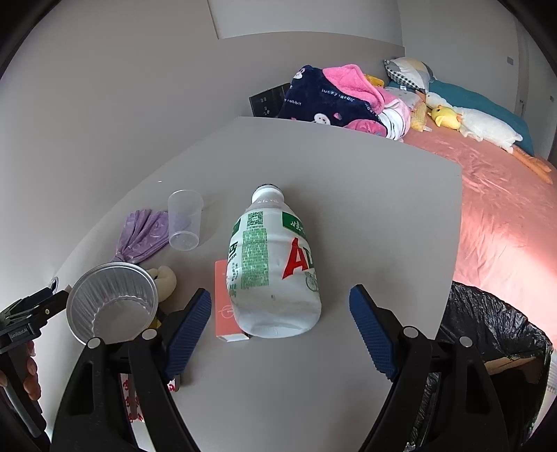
### Which is farther away in this picture, the point at column 235, row 342 or the point at column 214, row 284?
point at column 214, row 284

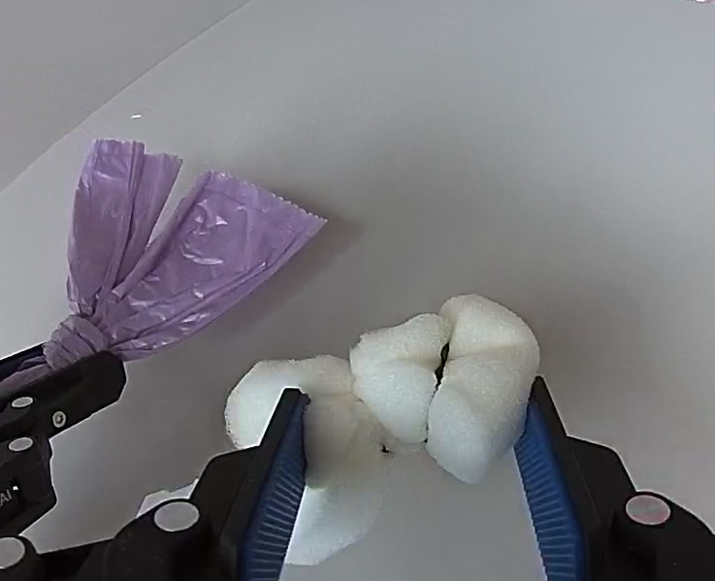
### Which is farther away in this picture, the point at column 185, row 78 or the point at column 220, row 179?
point at column 185, row 78

